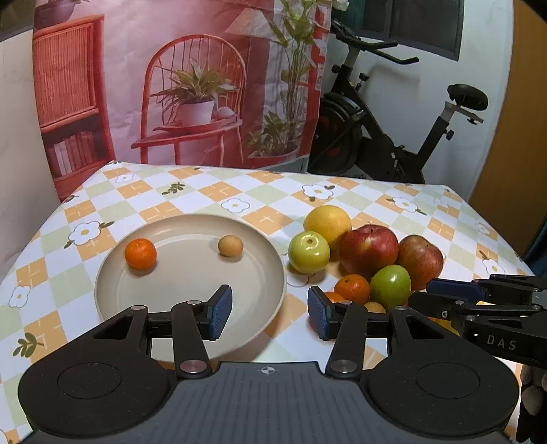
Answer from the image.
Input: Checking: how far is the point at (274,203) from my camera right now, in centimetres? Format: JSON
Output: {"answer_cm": 40.7}
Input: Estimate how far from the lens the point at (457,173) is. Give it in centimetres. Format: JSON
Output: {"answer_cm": 113.3}
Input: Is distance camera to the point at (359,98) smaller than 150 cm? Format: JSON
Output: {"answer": true}
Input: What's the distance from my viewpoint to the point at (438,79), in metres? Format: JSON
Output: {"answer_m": 0.977}
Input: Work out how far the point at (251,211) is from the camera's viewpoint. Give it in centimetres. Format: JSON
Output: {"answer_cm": 38.1}
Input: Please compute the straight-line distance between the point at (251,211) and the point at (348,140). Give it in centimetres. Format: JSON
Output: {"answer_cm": 111.4}
